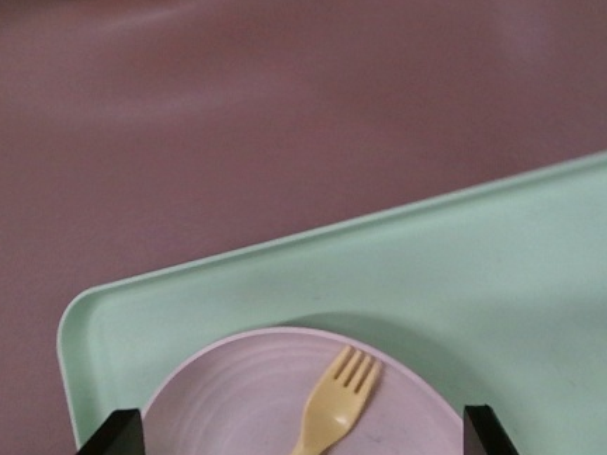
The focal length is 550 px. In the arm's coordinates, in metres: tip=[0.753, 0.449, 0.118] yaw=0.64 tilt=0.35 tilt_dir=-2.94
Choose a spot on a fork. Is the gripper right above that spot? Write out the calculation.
Fork: at (342, 392)
Spot straight below the gripper: (376, 354)
Error right in the picture: about -0.021 m
Error up in the picture: about -0.023 m
Picture right, in the arm's axes = (cos(yaw), sin(yaw)) = (cos(0.64), sin(0.64)) = (0.802, 0.597)
Picture up, in the arm's axes = (-sin(yaw), cos(yaw)) = (-0.597, 0.802)
Move = error right * picture right + error up * picture up = -0.021 * (0.802, 0.597) + (-0.023) * (-0.597, 0.802) = (-0.003, -0.031) m
Goal = tip + move = (0.753, 0.449) + (-0.003, -0.031) = (0.750, 0.418) m
Distance to move = sqrt((-0.003)^2 + (-0.031)^2) = 0.031 m
Lined up (within 0.02 m)? 0.031 >= 0.02, so no
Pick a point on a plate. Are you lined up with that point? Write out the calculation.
Plate: at (222, 419)
Spot straight below the gripper: (376, 354)
Error right in the picture: about -0.090 m
Error up in the picture: about -0.044 m
Picture right, in the arm's axes = (cos(yaw), sin(yaw)) = (cos(0.64), sin(0.64)) = (0.802, 0.597)
Picture up, in the arm's axes = (-sin(yaw), cos(yaw)) = (-0.597, 0.802)
Move = error right * picture right + error up * picture up = -0.090 * (0.802, 0.597) + (-0.044) * (-0.597, 0.802) = (-0.046, -0.089) m
Goal = tip + move = (0.753, 0.449) + (-0.046, -0.089) = (0.707, 0.360) m
Distance to move = sqrt((-0.046)^2 + (-0.089)^2) = 0.100 m
Lined up (within 0.02 m)? 0.100 >= 0.02, so no
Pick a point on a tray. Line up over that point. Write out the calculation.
Tray: at (597, 297)
Spot straight below the gripper: (376, 354)
Error right in the picture: about 0.096 m
Error up in the picture: about 0.026 m
Picture right, in the arm's axes = (cos(yaw), sin(yaw)) = (cos(0.64), sin(0.64)) = (0.802, 0.597)
Picture up, in the arm's axes = (-sin(yaw), cos(yaw)) = (-0.597, 0.802)
Move = error right * picture right + error up * picture up = 0.096 * (0.802, 0.597) + 0.026 * (-0.597, 0.802) = (0.061, 0.078) m
Goal = tip + move = (0.753, 0.449) + (0.061, 0.078) = (0.814, 0.527) m
Distance to move = sqrt(0.061^2 + 0.078^2) = 0.099 m
Lined up before moving (within 0.02 m)? 0.099 >= 0.02, so no
